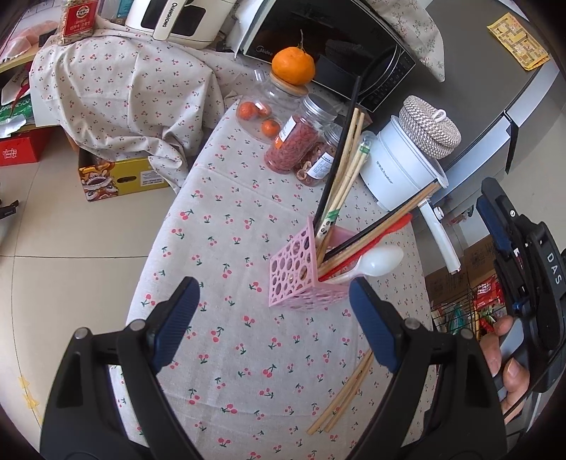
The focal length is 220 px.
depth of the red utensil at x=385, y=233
~0.209 m
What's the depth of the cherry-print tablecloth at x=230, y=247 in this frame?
~0.271 m
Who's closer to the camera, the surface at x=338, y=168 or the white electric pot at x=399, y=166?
the surface at x=338, y=168
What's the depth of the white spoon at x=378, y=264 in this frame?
~0.203 m
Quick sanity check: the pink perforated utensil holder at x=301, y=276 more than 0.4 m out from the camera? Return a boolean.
false
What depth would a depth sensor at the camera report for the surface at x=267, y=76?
~0.354 m
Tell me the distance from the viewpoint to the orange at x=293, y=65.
~0.299 m
